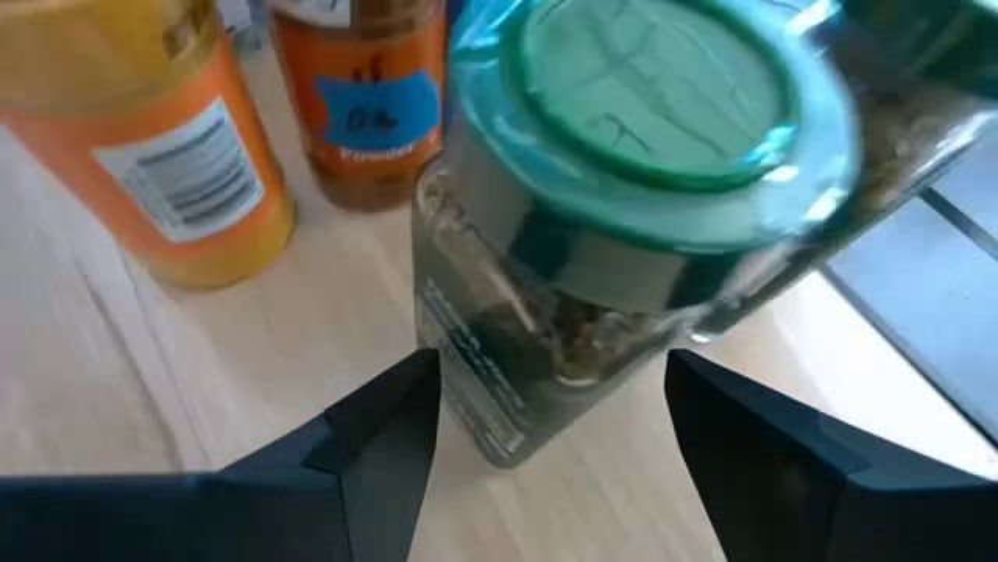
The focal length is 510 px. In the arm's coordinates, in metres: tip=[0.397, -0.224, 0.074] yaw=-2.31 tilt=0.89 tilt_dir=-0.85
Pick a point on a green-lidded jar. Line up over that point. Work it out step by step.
Green-lidded jar: pixel (640, 205)
Where the gripper would land: (555, 369)
Gap right in the picture ≈ -0.007 m (as if seen from straight overhead; perspective puts the point's pixel right of the landing spot)
Gap up in the picture ≈ -0.006 m (as if seen from straight overhead; perspective puts the point's pixel above the landing spot)
Picture right, in the arm's axes = (cos(yaw), sin(yaw)) = (cos(-2.31), sin(-2.31)) = (-0.674, -0.739)
Picture up, in the arm's axes = (-sin(yaw), cos(yaw)) = (0.739, -0.674)
Move = gap right * picture right + gap up * picture up = -0.007 * (-0.674, -0.739) + (-0.006) * (0.739, -0.674) = (0.000, 0.009) m
Target = tip + move = (0.397, -0.224) + (0.000, 0.009) = (0.397, -0.215) m
Distance to move = sqrt(0.000^2 + 0.009^2) = 0.009 m
Lined up to begin with (within 0.02 m)? 0.009 < 0.02, so yes
